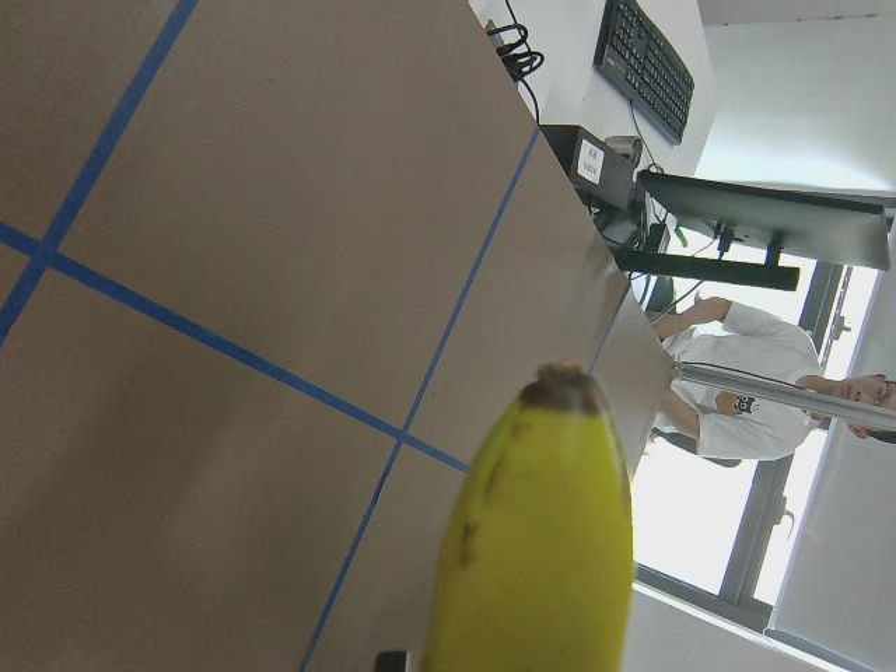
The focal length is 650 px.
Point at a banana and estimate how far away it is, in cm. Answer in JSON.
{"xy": [536, 567], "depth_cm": 11.8}
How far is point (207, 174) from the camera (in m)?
0.45
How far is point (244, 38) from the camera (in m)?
0.45
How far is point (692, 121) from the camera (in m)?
1.51
